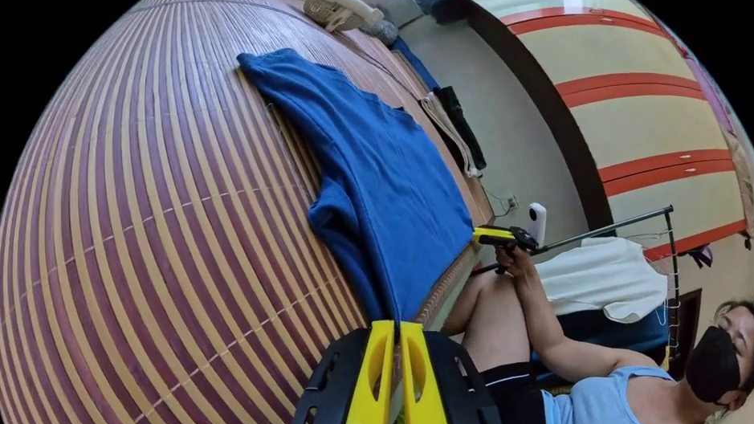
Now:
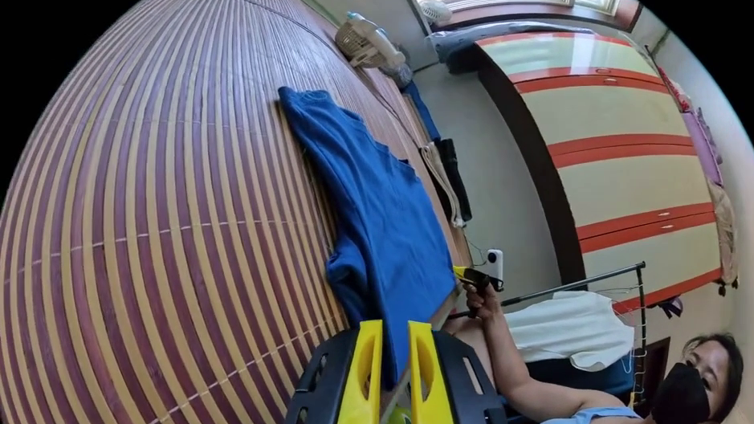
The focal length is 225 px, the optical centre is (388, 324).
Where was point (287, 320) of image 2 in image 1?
[272, 291]
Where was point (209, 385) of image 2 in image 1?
[190, 373]
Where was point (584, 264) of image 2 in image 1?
[611, 208]
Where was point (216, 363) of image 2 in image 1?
[195, 350]
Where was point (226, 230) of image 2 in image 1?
[190, 210]
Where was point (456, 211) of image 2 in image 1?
[468, 160]
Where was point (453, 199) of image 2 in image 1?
[463, 148]
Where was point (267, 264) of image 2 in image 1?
[241, 235]
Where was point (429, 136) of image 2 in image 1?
[427, 87]
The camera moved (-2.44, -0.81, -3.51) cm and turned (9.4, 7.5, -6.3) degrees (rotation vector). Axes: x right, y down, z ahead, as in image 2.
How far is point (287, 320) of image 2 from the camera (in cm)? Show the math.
Match in image 1: (272, 291)
Lens distortion: too large to triangulate
Depth by eye ≈ 20.1 cm
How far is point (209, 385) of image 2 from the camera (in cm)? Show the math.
Match in image 1: (190, 373)
Lens distortion: too large to triangulate
Depth by eye ≈ 12.5 cm
